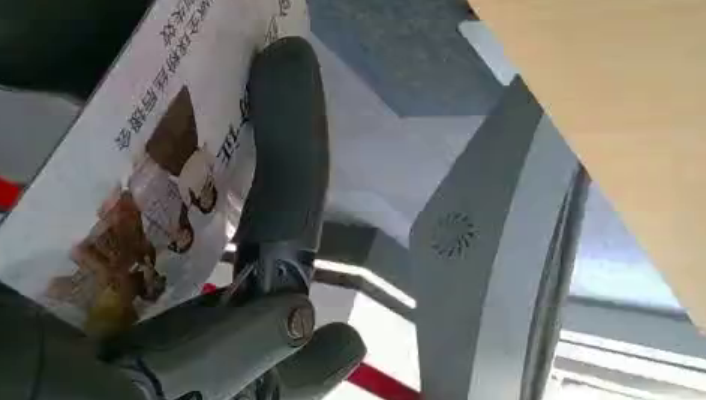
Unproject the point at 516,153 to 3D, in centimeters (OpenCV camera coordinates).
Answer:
(30.5, -9.1, 129.9)

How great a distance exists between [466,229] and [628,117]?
101.9cm

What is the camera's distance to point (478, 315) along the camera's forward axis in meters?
1.202

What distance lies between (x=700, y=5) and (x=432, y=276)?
109.3cm

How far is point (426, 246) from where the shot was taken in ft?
4.317

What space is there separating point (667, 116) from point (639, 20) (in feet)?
0.200

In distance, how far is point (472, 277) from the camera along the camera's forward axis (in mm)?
1235

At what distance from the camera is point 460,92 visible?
1812 mm

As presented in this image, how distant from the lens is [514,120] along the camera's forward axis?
52.44 inches

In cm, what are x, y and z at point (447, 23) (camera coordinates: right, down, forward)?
(21.2, -41.0, 152.7)

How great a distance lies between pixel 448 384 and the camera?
3.866ft

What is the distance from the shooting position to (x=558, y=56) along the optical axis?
0.248 meters

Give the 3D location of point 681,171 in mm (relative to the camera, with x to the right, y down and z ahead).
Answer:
(140, -13, 304)

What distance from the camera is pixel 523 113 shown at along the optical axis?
4.365 ft

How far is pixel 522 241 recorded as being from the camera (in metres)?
1.302
